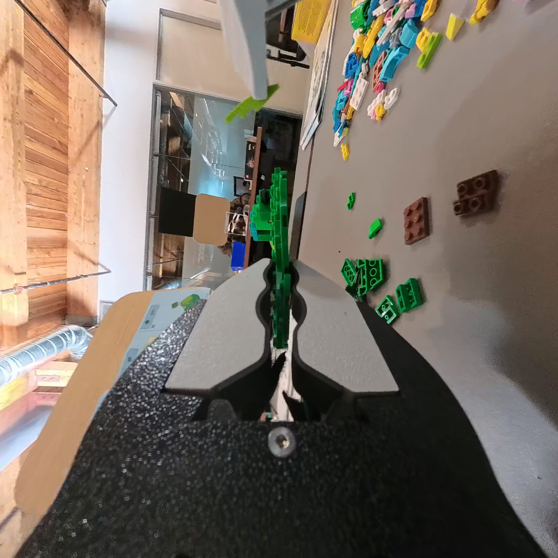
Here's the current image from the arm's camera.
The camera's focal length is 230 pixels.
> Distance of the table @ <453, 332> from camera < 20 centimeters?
yes
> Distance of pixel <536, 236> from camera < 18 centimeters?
yes
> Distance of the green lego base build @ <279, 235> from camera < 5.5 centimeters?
no
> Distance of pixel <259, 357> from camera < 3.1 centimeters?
no
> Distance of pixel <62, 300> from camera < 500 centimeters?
yes
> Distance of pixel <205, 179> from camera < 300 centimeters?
no
